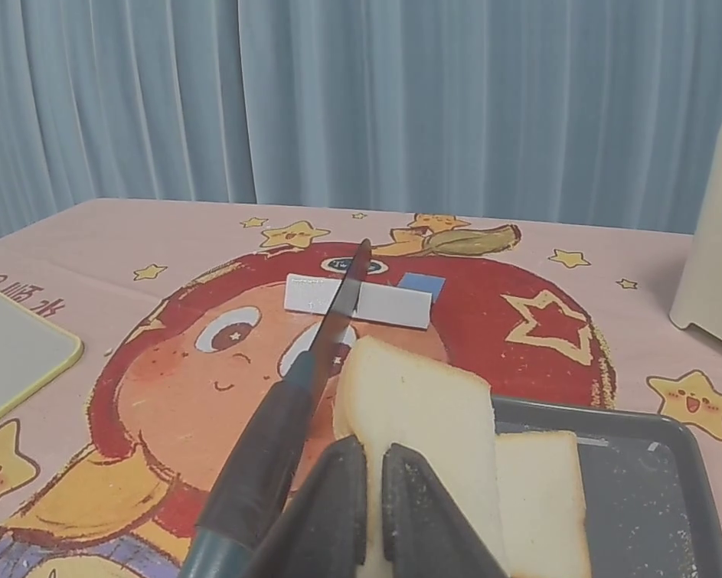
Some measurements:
Prompt: So which is further, pixel <504, 18> or pixel <502, 248>? Reply in plain English.
Response: Pixel <504, 18>.

Prompt: In the actual world, pixel <633, 533> is how far from pixel <109, 138>? Reply in plain English.
Response: Approximately 1.683 metres.

Prompt: If I'm looking through this camera, how far away is pixel <567, 233>? Reply in plain English.
Response: That's 0.421 metres.

Prompt: Pixel <537, 31> vs pixel <98, 80>: is the first one farther from the camera?
Response: no

